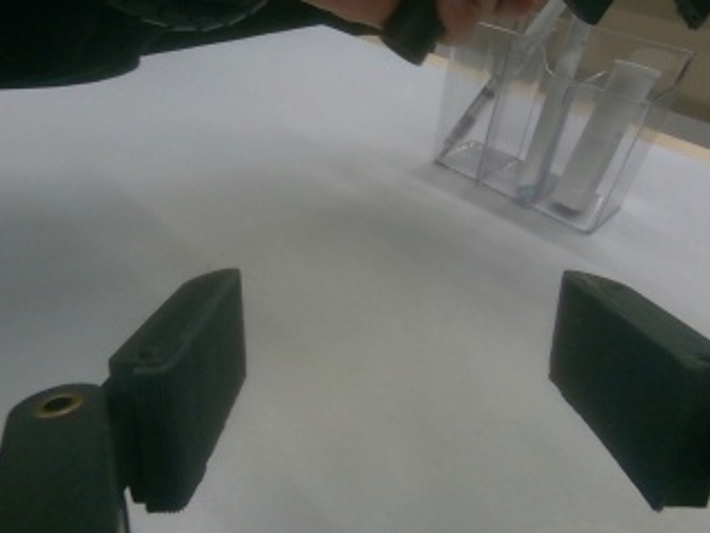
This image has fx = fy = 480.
From the holder at (571, 123), how far is the spot at pixel (282, 178)? Tell me briefly. Answer: Somewhere around 18.3 centimeters.
At what distance from the camera does the holder at (571, 123) appear? Tell me briefly. Answer: 27.8 centimeters, roughly.
Report the point-to-point distance between the spot at pixel (389, 183) and the spot at pixel (595, 212). Tell me briefly. Answer: Roughly 13.3 centimeters in a straight line.
Please tell me the depth of the spot at pixel (218, 156) as seen from the camera. Tell me briefly. Answer: Estimated at 34.8 centimeters.
Looking at this photo, what's the depth of the spot at pixel (116, 81)? Tell me briefly. Answer: Looks like 43.9 centimeters.
What's the z-distance of the spot at pixel (389, 183) from the camera? Tell me briefly. Answer: About 33.7 centimeters from the camera.
